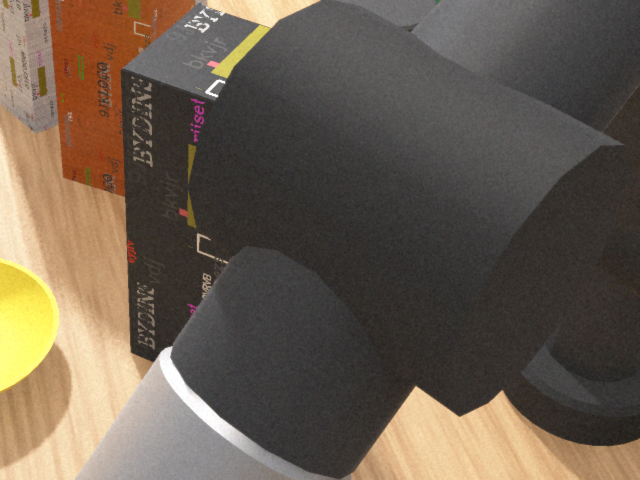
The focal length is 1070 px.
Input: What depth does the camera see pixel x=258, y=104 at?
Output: 26.9 cm.
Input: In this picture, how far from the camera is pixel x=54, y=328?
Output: 61.7 cm.
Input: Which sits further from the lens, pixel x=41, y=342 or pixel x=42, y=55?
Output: Pixel x=42, y=55.
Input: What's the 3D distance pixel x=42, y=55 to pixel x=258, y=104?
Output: 52.7 cm.
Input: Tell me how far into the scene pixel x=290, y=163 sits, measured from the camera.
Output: 26.3 cm.
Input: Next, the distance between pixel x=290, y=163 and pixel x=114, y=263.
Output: 45.5 cm.
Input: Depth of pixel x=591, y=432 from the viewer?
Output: 61.1 cm.
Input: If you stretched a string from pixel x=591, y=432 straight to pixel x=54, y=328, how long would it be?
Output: 31.4 cm.
